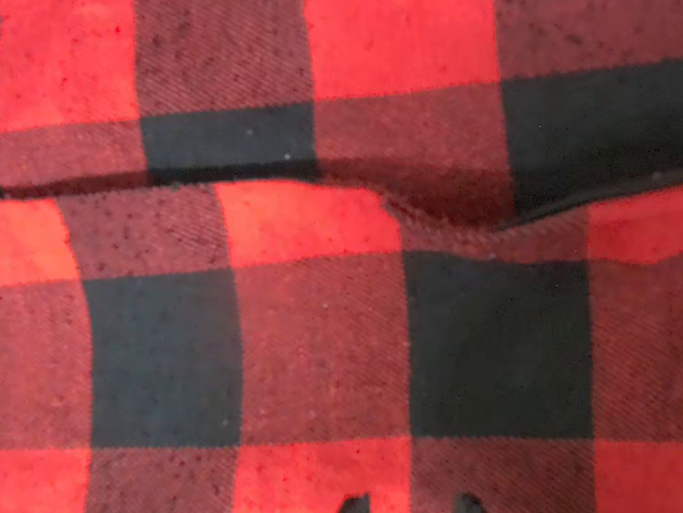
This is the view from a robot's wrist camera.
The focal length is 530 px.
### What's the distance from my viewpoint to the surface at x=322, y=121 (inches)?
Approximately 4.3 inches

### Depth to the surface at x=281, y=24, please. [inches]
Approximately 4.3 inches

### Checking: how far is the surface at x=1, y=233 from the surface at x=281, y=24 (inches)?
Approximately 3.1 inches

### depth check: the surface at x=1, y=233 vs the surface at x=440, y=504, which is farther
The surface at x=1, y=233

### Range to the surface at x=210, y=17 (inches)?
Approximately 4.4 inches

